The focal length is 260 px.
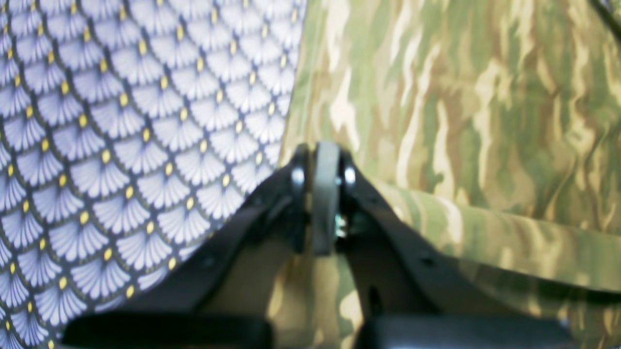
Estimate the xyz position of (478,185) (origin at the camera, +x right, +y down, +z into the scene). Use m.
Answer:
(0.130, 0.007, 0.209)

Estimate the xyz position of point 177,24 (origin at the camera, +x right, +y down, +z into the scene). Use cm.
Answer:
(-10.4, -11.5, 19.7)

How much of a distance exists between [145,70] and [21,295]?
0.16 meters

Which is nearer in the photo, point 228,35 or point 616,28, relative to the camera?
point 228,35

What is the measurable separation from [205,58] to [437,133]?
0.618ft

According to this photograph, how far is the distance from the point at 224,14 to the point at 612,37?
0.37 meters

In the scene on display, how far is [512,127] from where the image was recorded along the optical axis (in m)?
0.22

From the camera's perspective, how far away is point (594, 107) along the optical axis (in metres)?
0.24

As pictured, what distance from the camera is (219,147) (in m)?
0.19

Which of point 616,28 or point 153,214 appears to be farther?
point 616,28

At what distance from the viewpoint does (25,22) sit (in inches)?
7.20

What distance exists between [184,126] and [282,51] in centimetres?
9.4

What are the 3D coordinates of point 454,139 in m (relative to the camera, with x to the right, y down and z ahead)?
(0.113, -0.030, 0.213)

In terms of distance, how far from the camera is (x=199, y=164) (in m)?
0.18

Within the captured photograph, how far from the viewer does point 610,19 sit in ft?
0.85

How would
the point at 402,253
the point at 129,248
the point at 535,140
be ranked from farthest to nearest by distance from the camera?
the point at 535,140 → the point at 129,248 → the point at 402,253

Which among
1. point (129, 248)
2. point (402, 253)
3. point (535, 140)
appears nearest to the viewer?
point (402, 253)

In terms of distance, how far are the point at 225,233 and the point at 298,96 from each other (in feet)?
0.50

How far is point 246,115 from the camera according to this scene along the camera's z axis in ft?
0.64

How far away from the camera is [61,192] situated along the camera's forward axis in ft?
0.55

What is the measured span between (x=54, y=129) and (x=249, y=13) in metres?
0.16

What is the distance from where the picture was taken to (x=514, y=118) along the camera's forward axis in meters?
0.23
